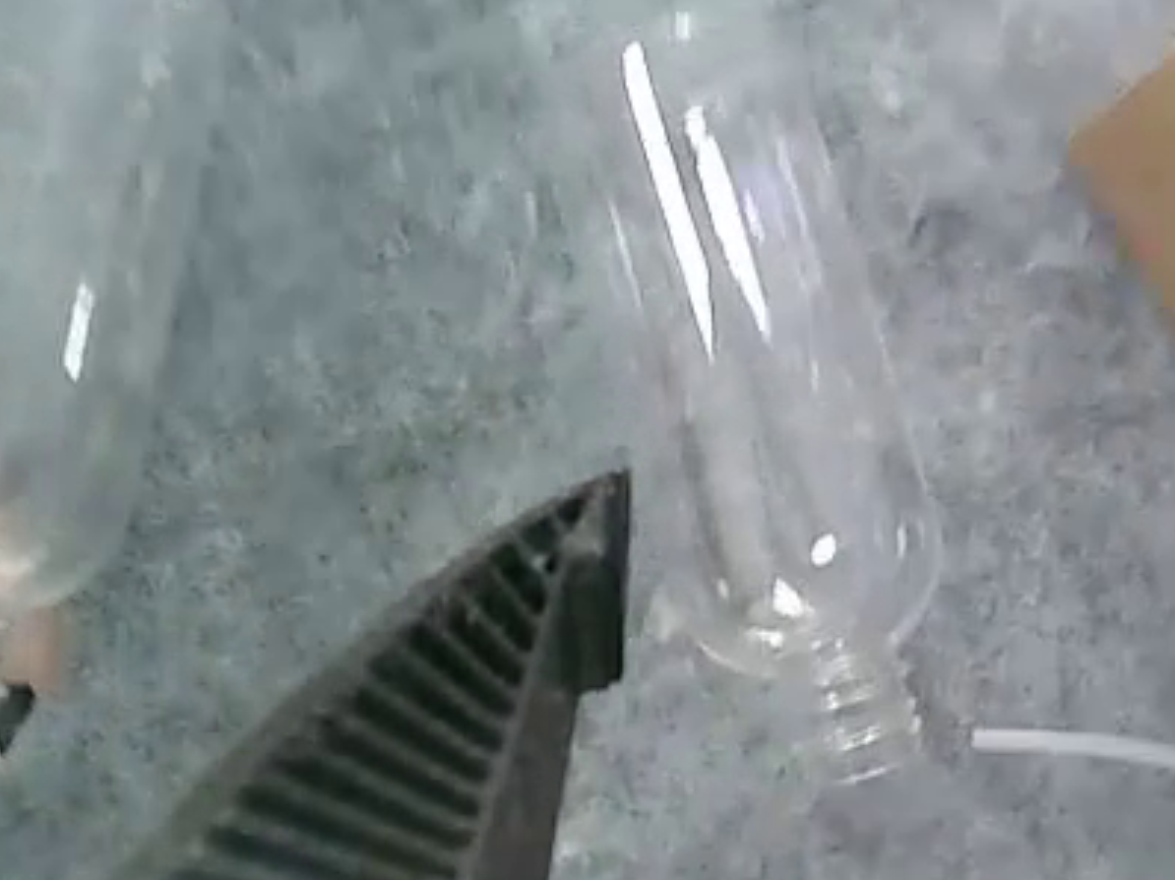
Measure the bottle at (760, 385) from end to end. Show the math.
Real span ≈ 13.9 cm
Edge pixels: (683, 12), (842, 778)
Apparent span = √((842 - 683)² + (778 - 12)²) = 782 px
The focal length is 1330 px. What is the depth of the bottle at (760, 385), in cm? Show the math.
Depth = focal length · real span / apparent span = 1330 · 13.9 / 782 = 23.6 cm
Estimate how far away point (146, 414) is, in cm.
21.7
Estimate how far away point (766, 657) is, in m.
0.222
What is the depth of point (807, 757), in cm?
21.9
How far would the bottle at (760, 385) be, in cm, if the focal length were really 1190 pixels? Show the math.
Depth = focal length · real span / apparent span = 1190 · 13.9 / 782 = 21.2 cm
